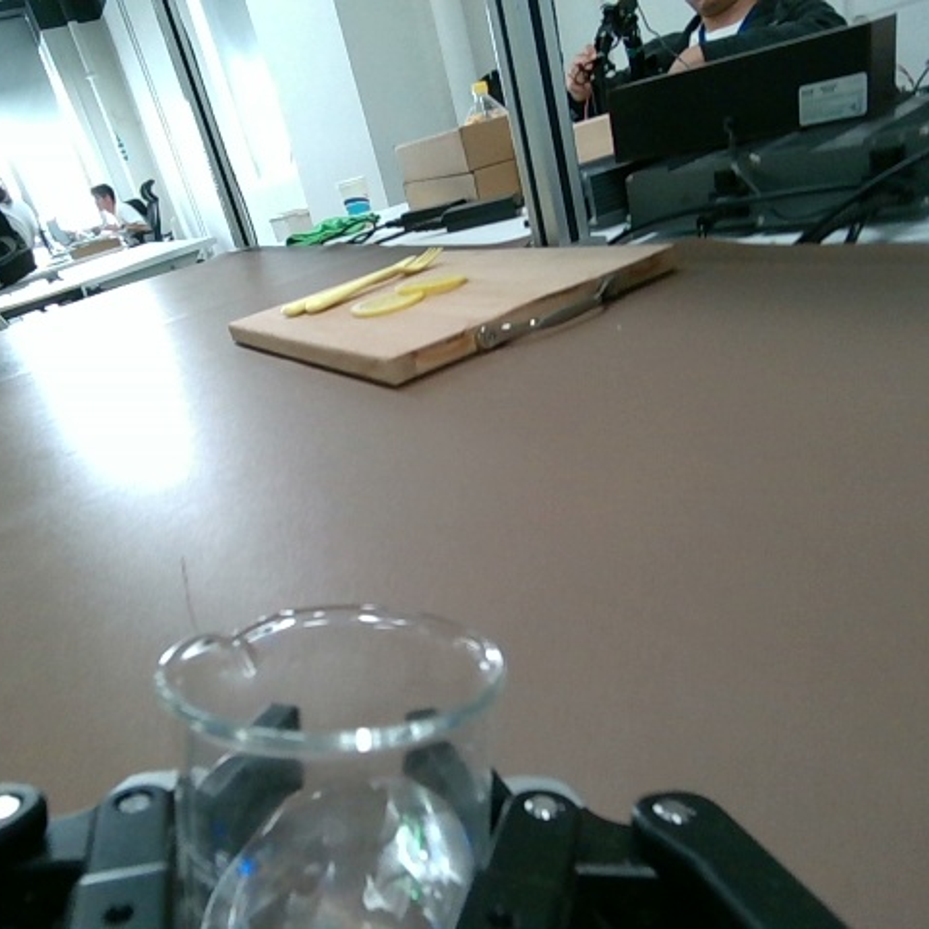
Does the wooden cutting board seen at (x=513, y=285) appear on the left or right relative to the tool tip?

Right for the wooden cutting board seen at (x=513, y=285).

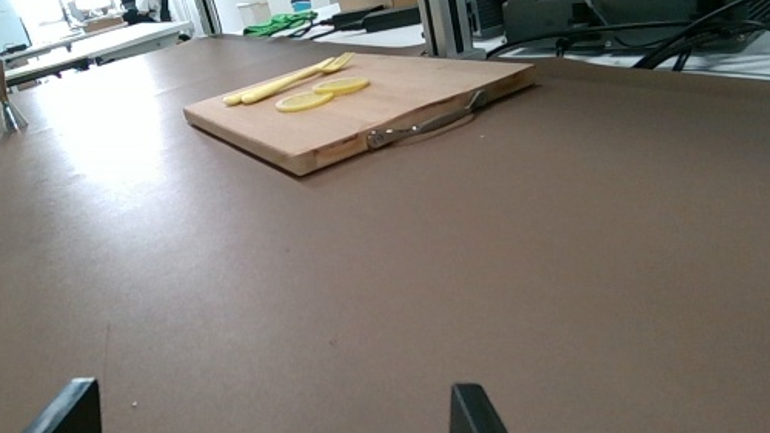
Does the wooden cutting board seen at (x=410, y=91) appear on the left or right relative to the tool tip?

Right for the wooden cutting board seen at (x=410, y=91).

